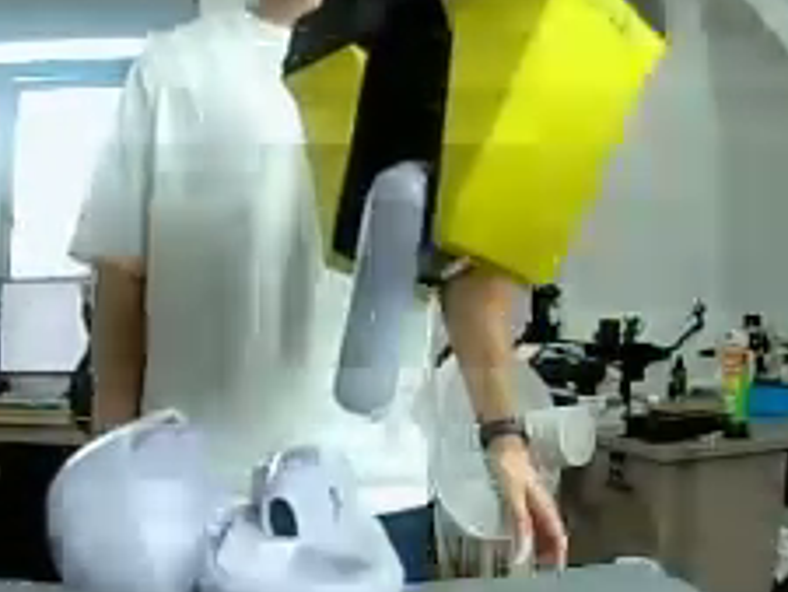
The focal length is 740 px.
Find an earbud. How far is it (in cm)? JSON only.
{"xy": [383, 296], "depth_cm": 9.4}
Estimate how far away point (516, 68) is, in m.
0.081
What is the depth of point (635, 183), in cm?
276.2
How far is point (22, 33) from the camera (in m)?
2.806
